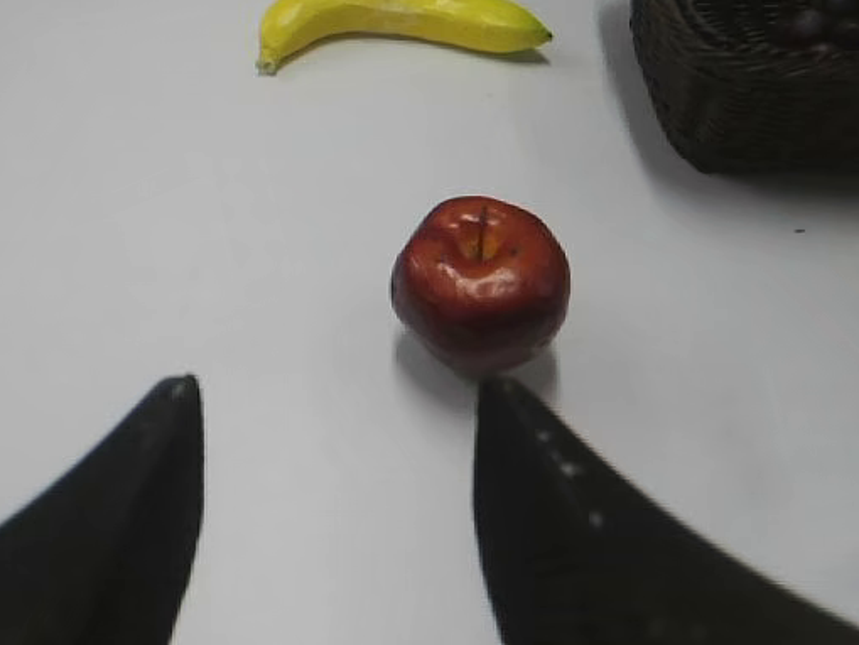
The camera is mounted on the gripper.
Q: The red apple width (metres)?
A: 0.069 m.
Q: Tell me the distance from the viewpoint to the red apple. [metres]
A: 0.320 m.
